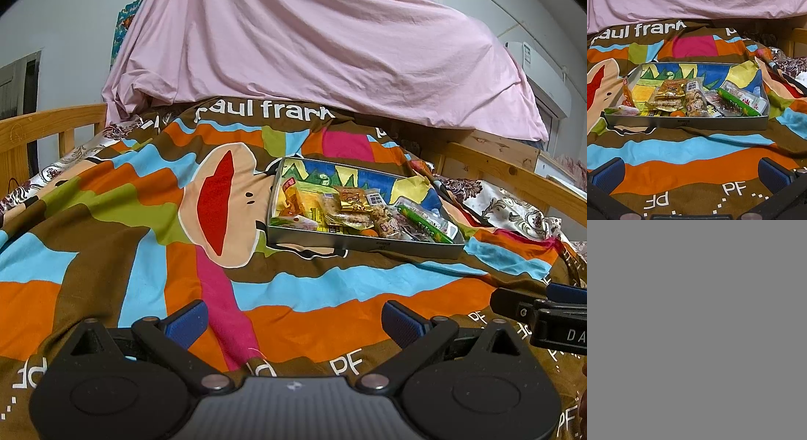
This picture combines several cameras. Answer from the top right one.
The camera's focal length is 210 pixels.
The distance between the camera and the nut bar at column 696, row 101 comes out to 42.6 cm.
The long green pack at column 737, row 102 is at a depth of 43.0 cm.
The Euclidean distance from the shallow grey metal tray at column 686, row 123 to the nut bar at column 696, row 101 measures 5.3 cm.
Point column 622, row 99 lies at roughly 49.5 cm from the camera.
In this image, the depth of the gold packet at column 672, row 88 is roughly 45.8 cm.
